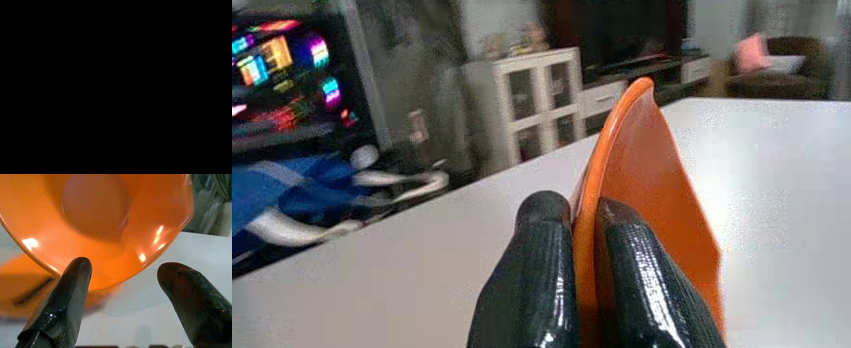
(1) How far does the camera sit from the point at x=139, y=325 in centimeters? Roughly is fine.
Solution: 18 centimeters
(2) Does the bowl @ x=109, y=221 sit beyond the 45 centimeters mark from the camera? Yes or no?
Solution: no
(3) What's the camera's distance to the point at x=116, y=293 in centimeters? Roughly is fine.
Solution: 23 centimeters
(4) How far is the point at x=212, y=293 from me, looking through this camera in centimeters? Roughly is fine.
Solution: 6 centimeters
